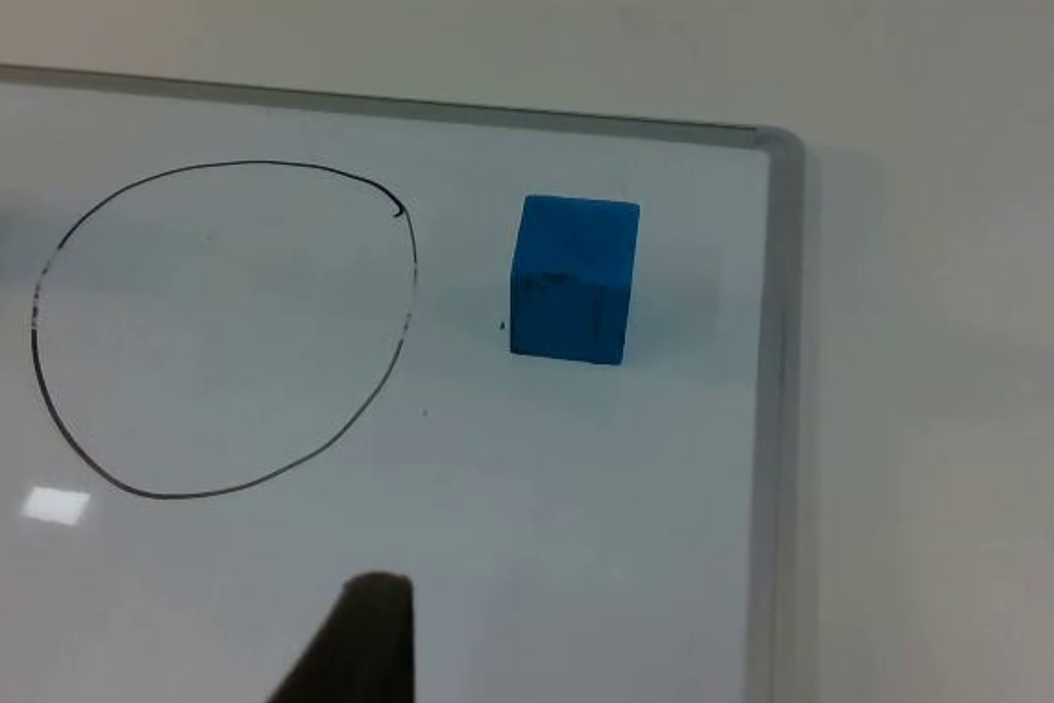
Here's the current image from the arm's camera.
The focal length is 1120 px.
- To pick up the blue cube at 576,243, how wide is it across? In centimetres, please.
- 4.6 cm
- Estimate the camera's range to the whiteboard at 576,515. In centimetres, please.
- 43.0 cm
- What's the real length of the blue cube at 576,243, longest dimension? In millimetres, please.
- 67 mm
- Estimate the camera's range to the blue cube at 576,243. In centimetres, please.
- 45.2 cm
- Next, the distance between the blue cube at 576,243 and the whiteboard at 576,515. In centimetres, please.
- 10.8 cm
